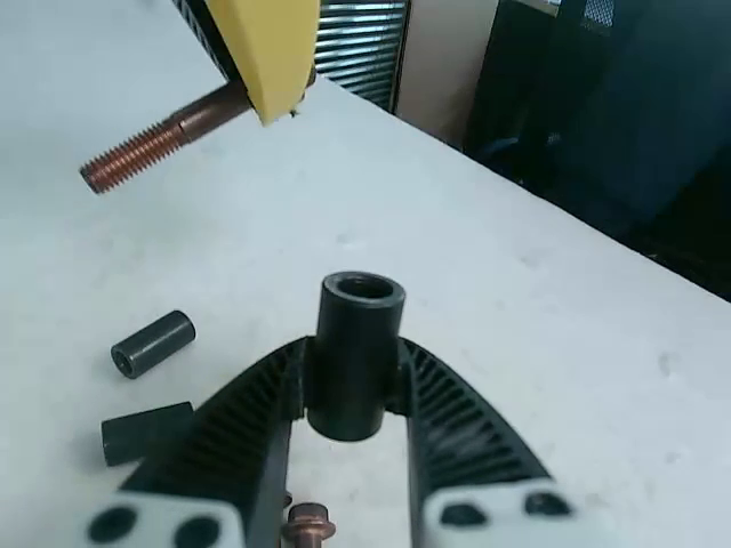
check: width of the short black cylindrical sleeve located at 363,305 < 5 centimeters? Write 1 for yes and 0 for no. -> 1
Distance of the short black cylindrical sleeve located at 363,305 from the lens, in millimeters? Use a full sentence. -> The camera sees the short black cylindrical sleeve located at 363,305 at a depth of 116 millimeters.
